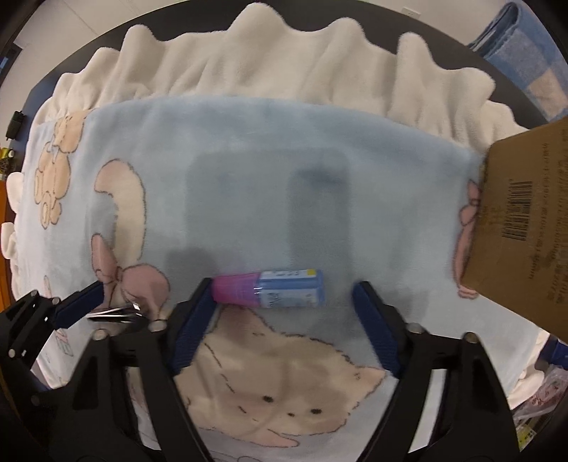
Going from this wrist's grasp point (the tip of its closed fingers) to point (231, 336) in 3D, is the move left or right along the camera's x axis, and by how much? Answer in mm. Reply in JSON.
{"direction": "left", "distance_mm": 34}

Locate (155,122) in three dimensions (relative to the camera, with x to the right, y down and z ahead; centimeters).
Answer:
(-9.1, -7.3, 12.2)

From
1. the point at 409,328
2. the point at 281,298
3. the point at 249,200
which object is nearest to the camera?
the point at 409,328

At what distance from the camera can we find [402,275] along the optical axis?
0.381ft

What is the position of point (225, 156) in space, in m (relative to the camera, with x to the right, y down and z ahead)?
(-0.034, -0.041, 0.121)

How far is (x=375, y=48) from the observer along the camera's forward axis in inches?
4.60

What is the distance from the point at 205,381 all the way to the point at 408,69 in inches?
10.27

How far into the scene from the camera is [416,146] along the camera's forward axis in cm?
11.4

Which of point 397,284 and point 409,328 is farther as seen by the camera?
point 397,284

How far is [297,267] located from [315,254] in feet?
0.04

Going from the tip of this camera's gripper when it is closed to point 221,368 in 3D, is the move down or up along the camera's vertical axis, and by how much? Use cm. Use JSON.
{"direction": "down", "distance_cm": 5.9}

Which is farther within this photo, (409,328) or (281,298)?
(281,298)

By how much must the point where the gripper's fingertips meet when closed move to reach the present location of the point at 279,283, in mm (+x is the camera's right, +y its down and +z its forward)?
(-4, -9, -27)

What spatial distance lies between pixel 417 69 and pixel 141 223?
8.63 inches

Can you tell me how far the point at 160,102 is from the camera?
122 millimetres

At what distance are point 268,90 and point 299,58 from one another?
3.5 centimetres

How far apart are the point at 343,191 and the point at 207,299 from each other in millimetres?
93

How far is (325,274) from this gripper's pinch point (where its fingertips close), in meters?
0.03

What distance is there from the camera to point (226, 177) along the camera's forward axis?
121 mm

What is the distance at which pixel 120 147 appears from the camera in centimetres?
12.3

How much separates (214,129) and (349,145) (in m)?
0.08

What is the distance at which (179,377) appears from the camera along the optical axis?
0.12 metres

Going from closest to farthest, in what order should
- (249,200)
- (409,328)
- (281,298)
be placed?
(409,328) → (281,298) → (249,200)

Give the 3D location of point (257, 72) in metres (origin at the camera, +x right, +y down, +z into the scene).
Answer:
(-0.018, -0.101, 0.117)

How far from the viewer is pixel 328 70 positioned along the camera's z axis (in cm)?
11.5

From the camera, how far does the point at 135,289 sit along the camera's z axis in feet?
0.41
